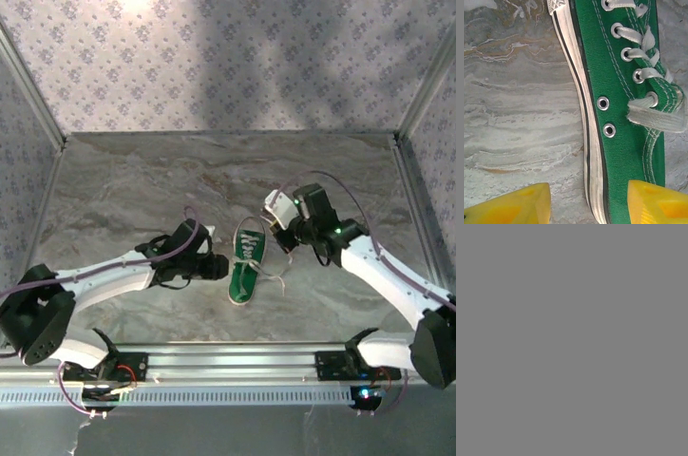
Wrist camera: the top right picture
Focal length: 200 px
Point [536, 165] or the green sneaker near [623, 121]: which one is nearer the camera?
The green sneaker near [623, 121].
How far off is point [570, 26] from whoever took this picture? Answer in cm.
13.5 centimeters.
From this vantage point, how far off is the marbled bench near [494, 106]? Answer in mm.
136 millimeters.
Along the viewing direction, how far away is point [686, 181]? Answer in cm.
21.8 centimeters.
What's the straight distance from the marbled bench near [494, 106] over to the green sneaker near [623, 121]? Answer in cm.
8.4 centimeters.
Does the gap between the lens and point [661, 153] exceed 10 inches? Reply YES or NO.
NO.
